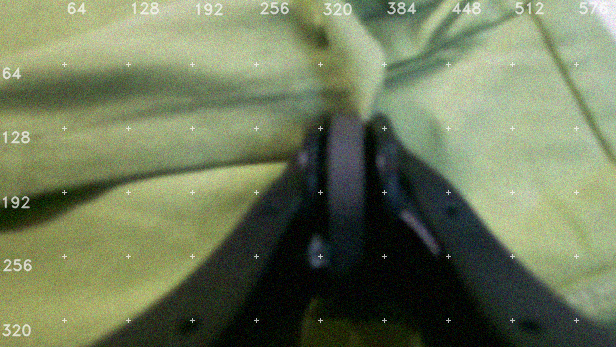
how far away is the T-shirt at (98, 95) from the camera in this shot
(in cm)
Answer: 13 cm
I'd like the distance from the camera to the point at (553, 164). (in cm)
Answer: 12 cm
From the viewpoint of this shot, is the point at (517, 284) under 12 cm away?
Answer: yes
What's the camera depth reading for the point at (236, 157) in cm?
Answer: 13 cm
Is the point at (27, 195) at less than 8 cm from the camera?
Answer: no
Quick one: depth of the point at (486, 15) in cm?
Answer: 13 cm
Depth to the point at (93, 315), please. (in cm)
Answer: 12 cm
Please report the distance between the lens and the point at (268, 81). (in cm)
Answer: 13 cm
